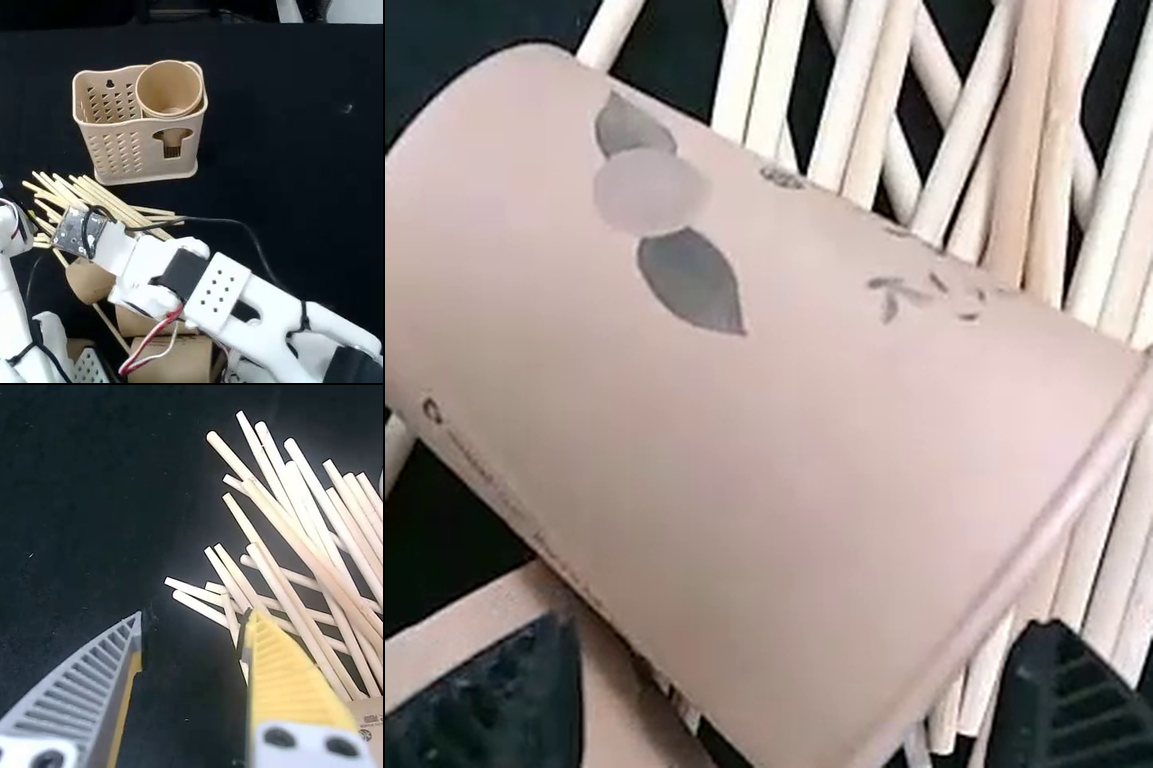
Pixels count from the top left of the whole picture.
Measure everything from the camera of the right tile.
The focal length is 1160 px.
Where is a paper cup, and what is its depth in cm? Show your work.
Pixel: (724, 416)
Edges: (401, 136), (1009, 609)
Size in the image = sqrt((1009 - 401)^2 + (609 - 136)^2) = 770 px
Actual size ≈ 8.8 cm
Depth = focal length * actual size / size in the image = 1160 * 8.8 / 770 = 13.3 cm
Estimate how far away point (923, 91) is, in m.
0.185
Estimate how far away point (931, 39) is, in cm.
18.1
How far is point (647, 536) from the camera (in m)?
0.129
